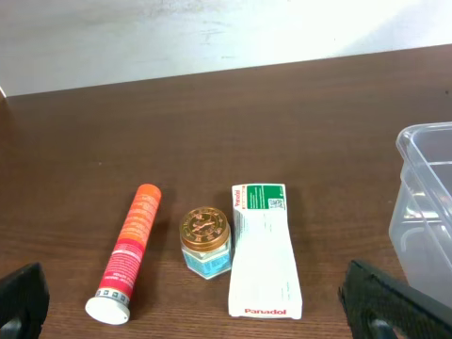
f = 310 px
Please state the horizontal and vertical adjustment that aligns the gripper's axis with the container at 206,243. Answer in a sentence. The alignment correction needed for the container at 206,243 in the tool frame is 8 millimetres right and 82 millimetres down.
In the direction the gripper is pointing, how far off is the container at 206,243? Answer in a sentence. Ignoring sideways offset, the container at 206,243 is ahead of the fingertips along the tool axis by 116 millimetres.
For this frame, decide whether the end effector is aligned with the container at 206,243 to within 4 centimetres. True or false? false
